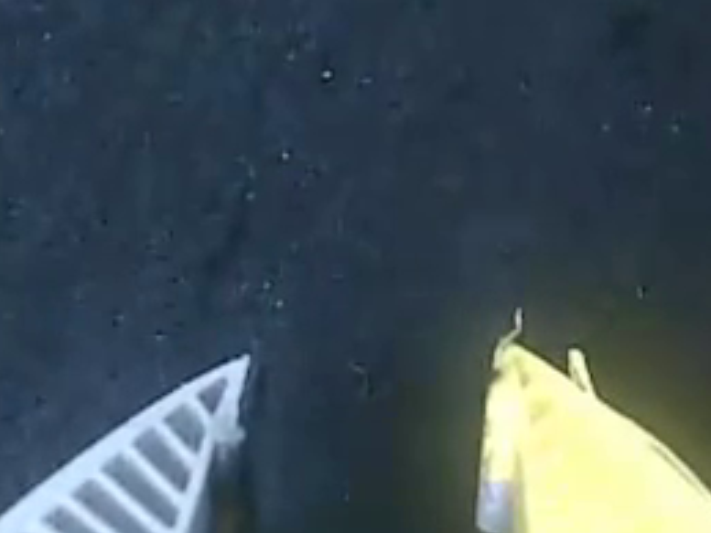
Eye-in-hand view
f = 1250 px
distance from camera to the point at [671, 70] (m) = 0.171
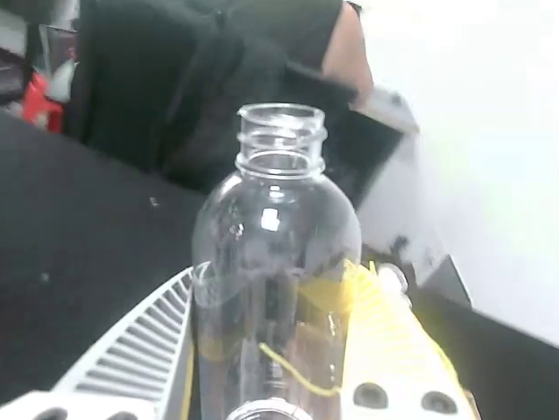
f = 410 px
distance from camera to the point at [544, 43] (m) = 1.374
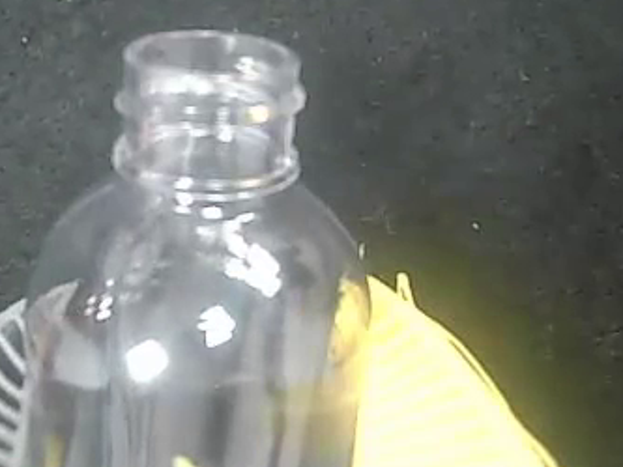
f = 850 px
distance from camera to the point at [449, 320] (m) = 0.152
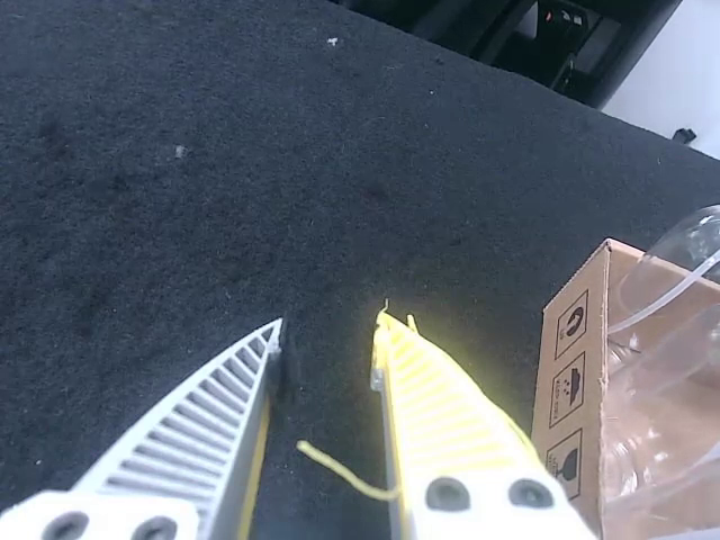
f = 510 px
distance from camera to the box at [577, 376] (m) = 0.190
